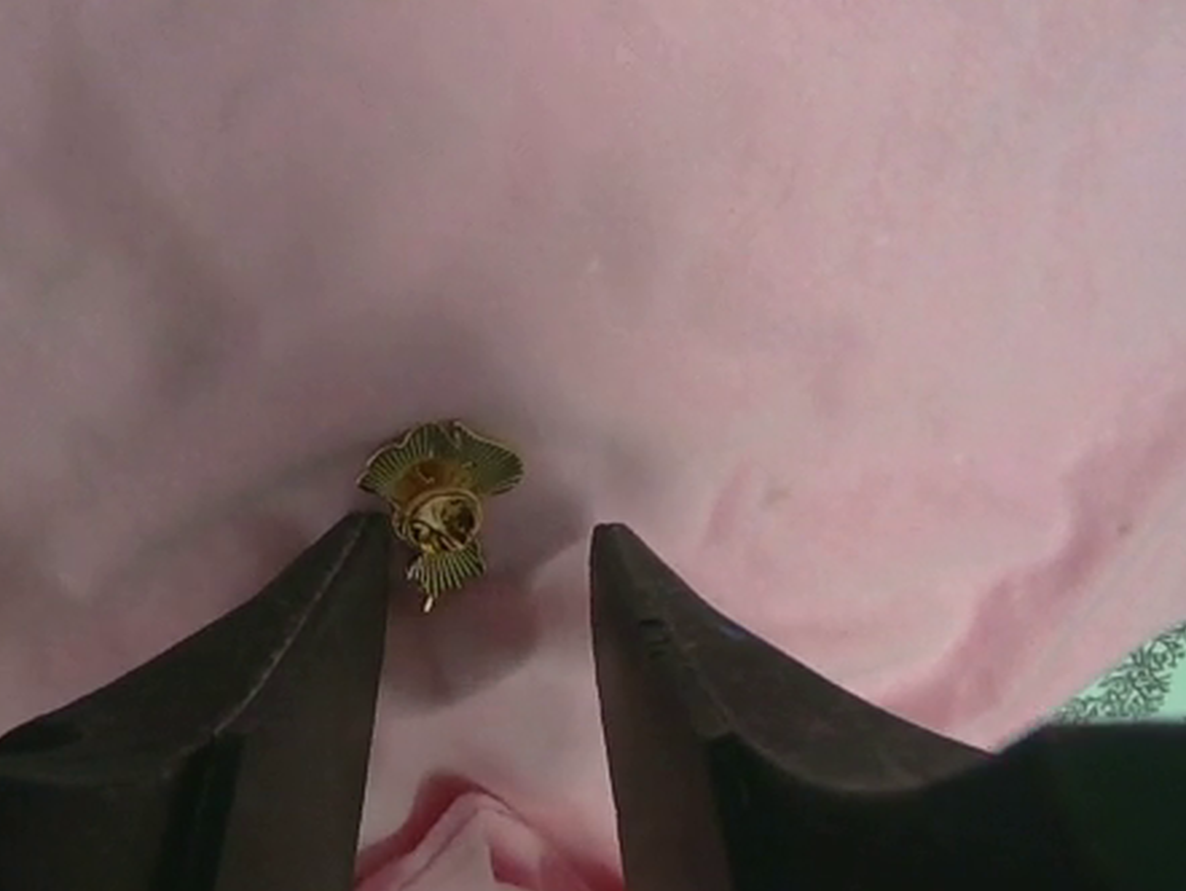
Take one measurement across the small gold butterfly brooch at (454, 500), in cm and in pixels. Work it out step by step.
Real size: about 2.0 cm
Edge pixels: (396, 532), (521, 464)
Size in pixels = sqrt((521 - 396)^2 + (532 - 464)^2) = 142 px
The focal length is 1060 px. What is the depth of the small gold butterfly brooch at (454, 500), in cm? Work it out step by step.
Distance = focal length * real size / size in pixels = 1060 * 2.0 / 142 = 14.9 cm
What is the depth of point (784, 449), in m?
0.157
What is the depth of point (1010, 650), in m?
0.190
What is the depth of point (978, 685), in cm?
19.3
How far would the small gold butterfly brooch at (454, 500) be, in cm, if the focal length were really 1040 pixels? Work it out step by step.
Distance = focal length * real size / size in pixels = 1040 * 2.0 / 142 = 14.6 cm
